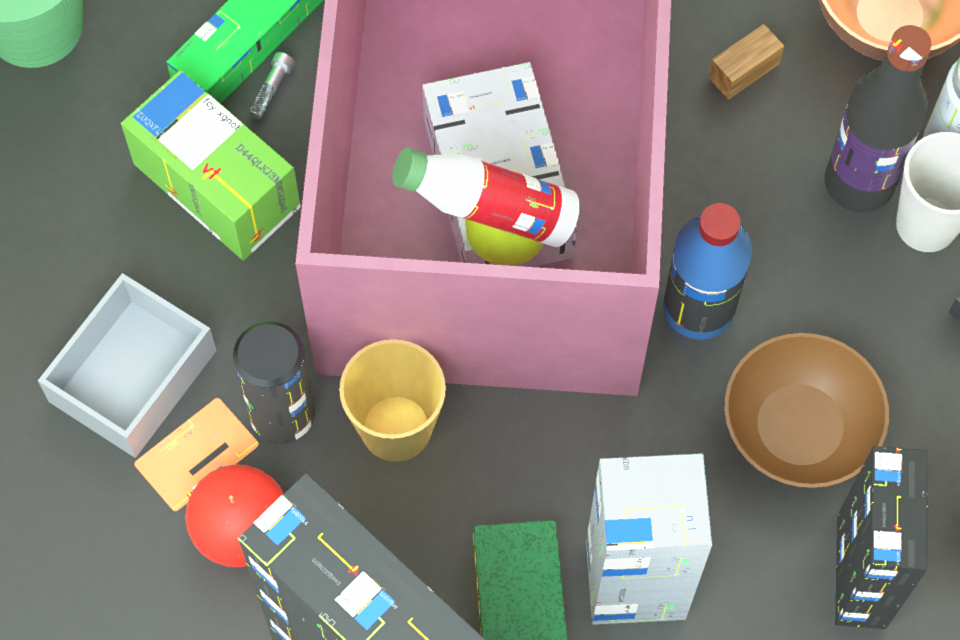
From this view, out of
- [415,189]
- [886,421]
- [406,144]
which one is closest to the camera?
[415,189]

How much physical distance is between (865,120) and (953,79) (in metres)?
0.095

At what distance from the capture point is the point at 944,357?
5.791ft

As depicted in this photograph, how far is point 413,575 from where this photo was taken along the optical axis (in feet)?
4.552

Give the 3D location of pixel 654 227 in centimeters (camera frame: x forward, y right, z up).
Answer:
(156.6, 12.6, 6.7)

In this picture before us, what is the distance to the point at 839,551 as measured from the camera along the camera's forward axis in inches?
66.35

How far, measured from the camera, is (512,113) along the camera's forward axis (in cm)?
177.6

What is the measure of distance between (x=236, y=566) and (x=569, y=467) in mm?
275

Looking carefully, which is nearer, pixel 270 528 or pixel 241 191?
pixel 270 528

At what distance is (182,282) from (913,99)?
1.987ft

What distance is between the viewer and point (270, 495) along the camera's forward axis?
5.424 ft

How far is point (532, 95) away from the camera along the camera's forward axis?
5.847ft

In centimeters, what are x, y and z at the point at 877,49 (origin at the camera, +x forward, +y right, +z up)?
(180.6, 33.0, 22.5)

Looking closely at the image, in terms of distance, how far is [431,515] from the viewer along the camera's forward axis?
1712 mm

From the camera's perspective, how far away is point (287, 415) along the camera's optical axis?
1.676 m

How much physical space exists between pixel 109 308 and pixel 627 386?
1.376 feet

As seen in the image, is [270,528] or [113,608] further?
[113,608]

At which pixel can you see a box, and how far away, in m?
(212, 164), 1.745 m
